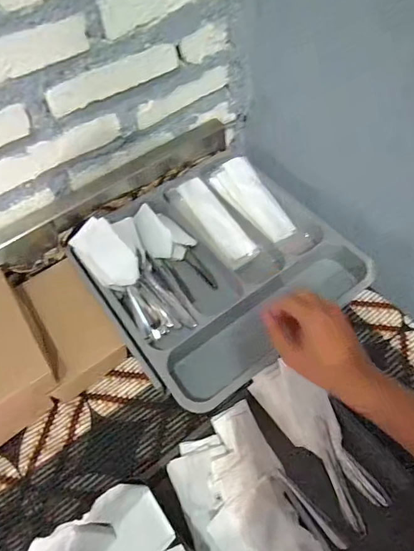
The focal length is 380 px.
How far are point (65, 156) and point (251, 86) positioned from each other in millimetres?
328

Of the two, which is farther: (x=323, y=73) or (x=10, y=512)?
(x=323, y=73)

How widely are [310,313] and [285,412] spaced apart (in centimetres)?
15.0

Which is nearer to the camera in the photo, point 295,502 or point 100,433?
point 295,502

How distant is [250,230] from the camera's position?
587 mm

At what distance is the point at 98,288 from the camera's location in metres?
0.532

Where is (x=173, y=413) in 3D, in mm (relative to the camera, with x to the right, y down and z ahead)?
(-43, 177, 486)

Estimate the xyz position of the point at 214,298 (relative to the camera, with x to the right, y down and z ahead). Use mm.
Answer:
(11, 34, 567)

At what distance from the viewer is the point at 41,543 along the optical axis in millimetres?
323

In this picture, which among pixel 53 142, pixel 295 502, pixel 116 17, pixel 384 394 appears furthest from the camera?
pixel 53 142

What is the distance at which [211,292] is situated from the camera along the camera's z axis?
571 millimetres

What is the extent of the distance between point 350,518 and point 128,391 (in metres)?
0.296

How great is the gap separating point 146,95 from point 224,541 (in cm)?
55.7

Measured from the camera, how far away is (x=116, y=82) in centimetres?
50.4

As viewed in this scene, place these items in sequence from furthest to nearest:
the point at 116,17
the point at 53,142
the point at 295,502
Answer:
the point at 53,142 → the point at 116,17 → the point at 295,502

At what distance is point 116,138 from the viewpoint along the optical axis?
0.570 metres

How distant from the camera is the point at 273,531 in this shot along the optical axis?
1.200 feet

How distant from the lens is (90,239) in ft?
1.747

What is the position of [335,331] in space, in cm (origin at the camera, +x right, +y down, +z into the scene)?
(12.1, 5.3, 35.7)

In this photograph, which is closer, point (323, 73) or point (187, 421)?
point (187, 421)

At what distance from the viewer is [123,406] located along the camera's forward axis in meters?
0.495

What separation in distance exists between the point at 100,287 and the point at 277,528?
0.355m

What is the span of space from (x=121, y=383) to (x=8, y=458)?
159 millimetres
